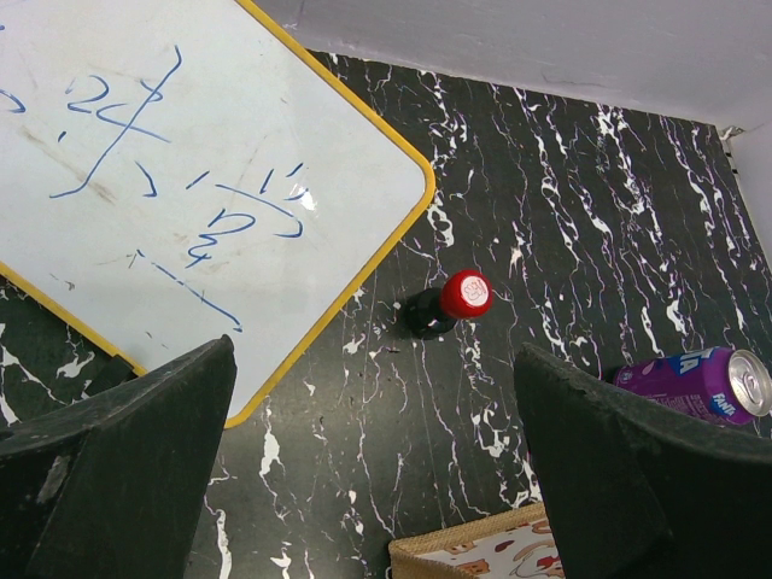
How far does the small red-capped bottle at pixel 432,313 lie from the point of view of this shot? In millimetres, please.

Depth: 376 mm.

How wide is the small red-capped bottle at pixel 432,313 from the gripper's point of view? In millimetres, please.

Looks like 28 mm.

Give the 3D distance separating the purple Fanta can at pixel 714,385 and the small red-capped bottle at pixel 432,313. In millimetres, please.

Looks like 234 mm.

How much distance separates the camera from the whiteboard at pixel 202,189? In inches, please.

Around 10.7 in.

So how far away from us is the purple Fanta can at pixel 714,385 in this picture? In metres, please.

It's about 0.375 m away.

